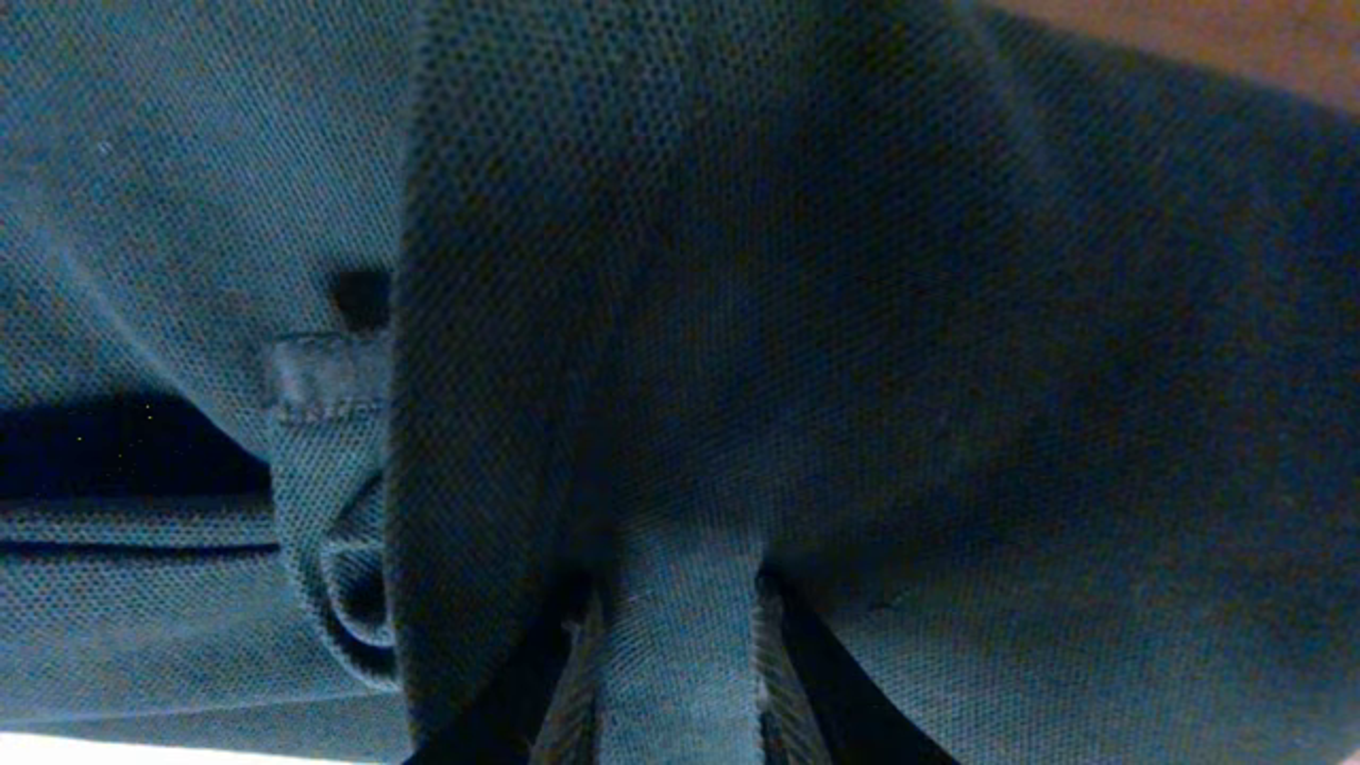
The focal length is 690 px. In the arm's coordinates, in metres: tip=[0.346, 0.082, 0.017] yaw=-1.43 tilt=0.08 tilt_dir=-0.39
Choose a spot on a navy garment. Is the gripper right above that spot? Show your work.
Navy garment: at (872, 317)
Spot straight below the gripper: (670, 603)
Error right in the picture ≈ 0.025 m
Error up in the picture ≈ 0.043 m
Picture right, in the arm's axes = (cos(yaw), sin(yaw)) = (cos(-1.43), sin(-1.43)) = (0.140, -0.990)
Picture up, in the arm's axes = (-sin(yaw), cos(yaw)) = (0.990, 0.140)
Move = error right × picture right + error up × picture up = 0.025 × (0.140, -0.990) + 0.043 × (0.990, 0.140) = (0.046, -0.019) m
Goal = tip + move = (0.346, 0.082) + (0.046, -0.019) = (0.392, 0.063) m
Distance to move = √(0.046² + (-0.019)²) = 0.050 m
Lined up (within 0.02 m)? 0.050 ≥ 0.02, so no
